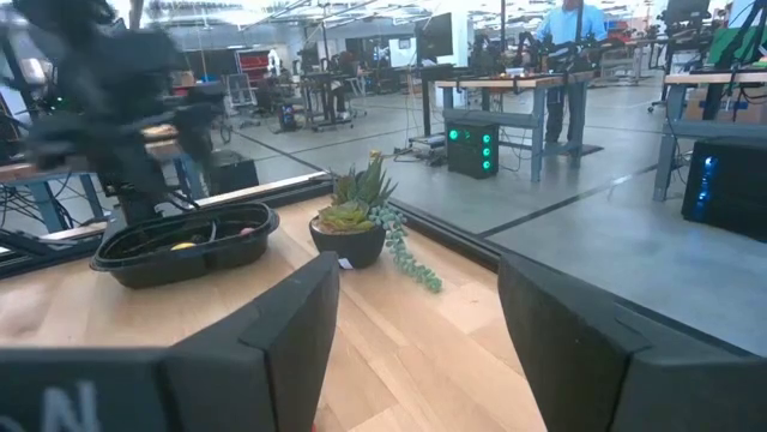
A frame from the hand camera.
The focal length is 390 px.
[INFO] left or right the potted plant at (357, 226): left
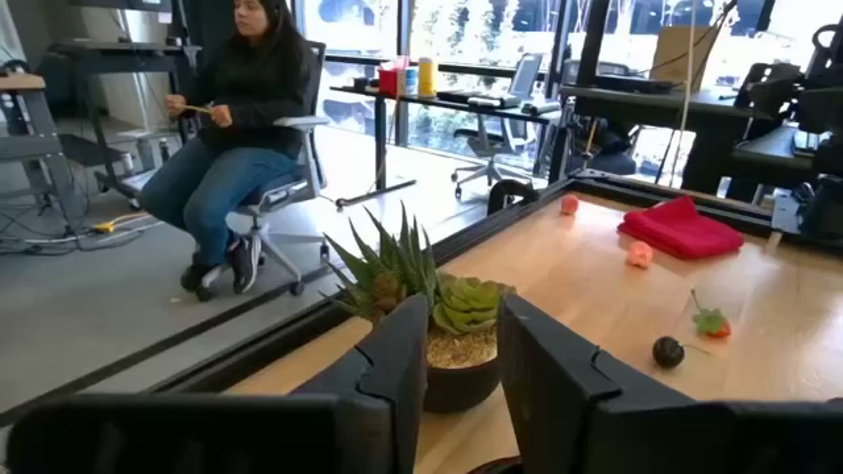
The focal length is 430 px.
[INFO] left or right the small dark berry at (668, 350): right
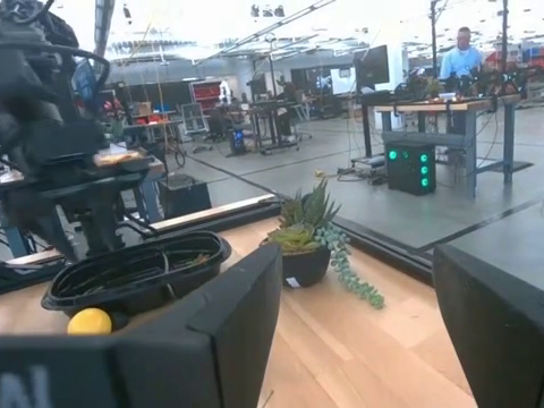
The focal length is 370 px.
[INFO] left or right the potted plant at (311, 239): left
